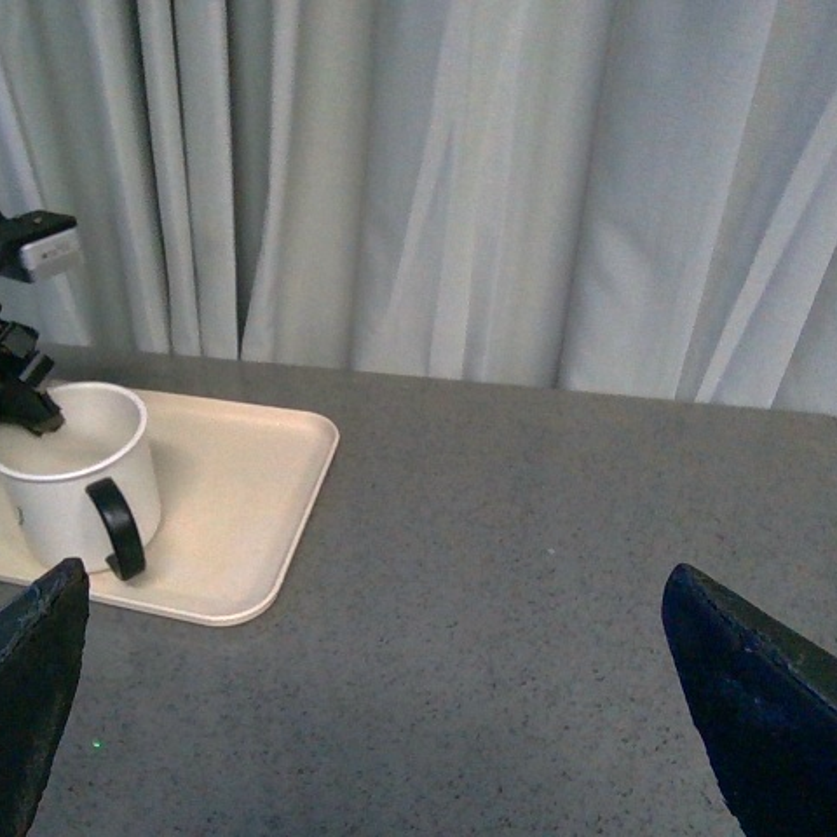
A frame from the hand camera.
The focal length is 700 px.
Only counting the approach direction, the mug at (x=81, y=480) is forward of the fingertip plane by 25.0 centimetres.
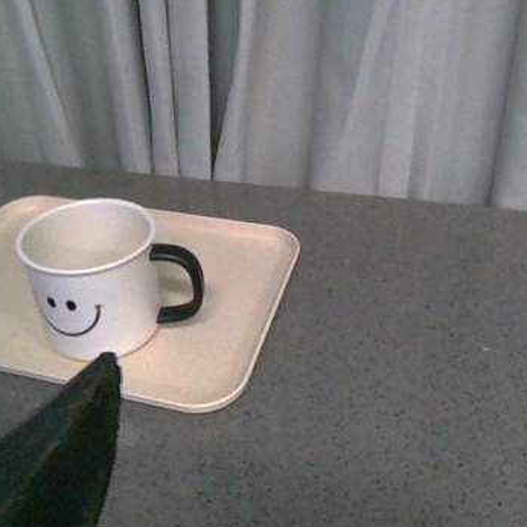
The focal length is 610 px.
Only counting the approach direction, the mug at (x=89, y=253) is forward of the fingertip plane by 33.3 centimetres.
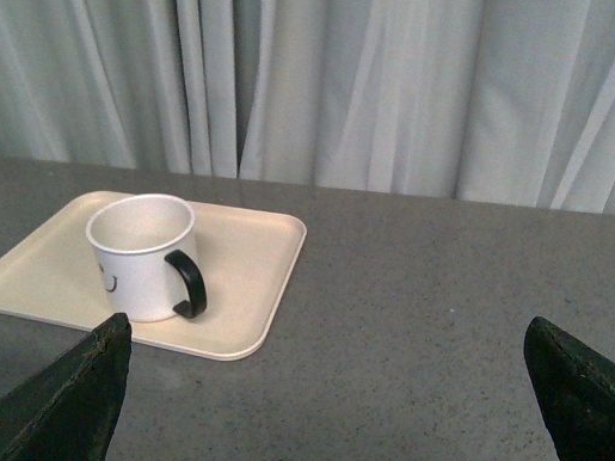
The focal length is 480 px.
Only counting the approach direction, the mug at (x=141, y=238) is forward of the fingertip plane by 33.2 centimetres.
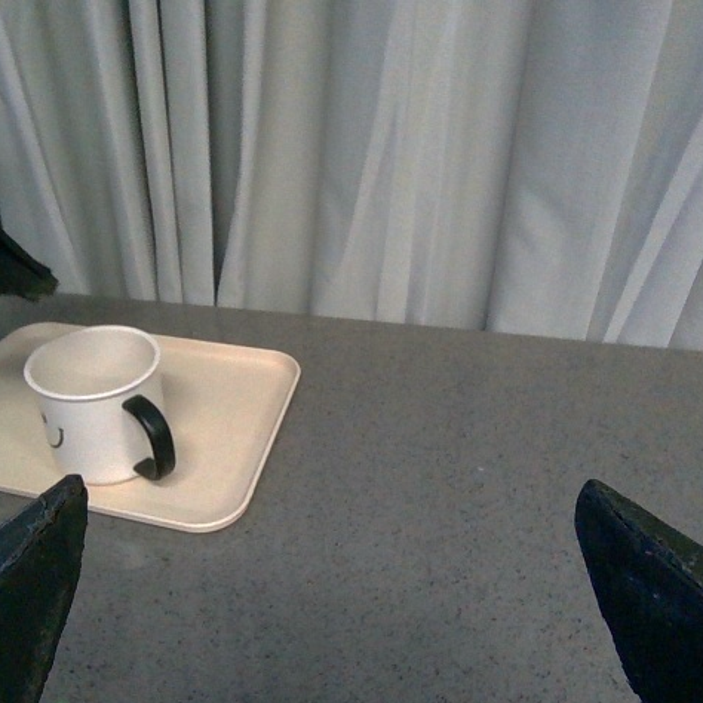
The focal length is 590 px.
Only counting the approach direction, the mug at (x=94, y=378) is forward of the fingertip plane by 33.3 centimetres.
